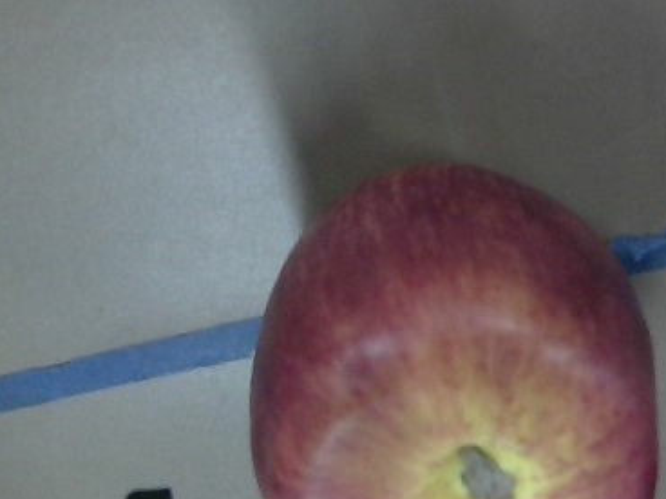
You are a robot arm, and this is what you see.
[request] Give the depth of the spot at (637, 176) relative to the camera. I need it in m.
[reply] 0.169 m
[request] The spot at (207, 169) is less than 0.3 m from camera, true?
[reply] yes
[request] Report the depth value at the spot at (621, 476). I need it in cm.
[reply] 12.9 cm
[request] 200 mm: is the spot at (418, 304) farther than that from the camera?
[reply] no
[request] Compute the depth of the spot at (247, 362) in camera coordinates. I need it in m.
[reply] 0.202 m
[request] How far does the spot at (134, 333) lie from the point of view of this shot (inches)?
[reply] 8.0 in
